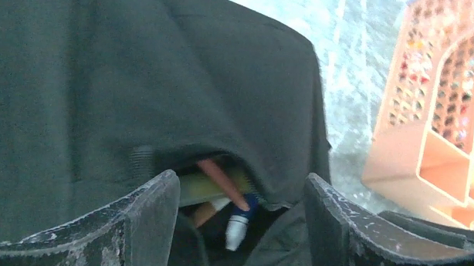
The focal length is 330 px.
Q: how much distance between gripper fingers and the white-tipped marker at (237, 232)
(Unit: centimeters)
A: 13.3
Q: distance from fingertips to the reddish pencil at (225, 184)? (Unit: centimeters)
A: 10.8
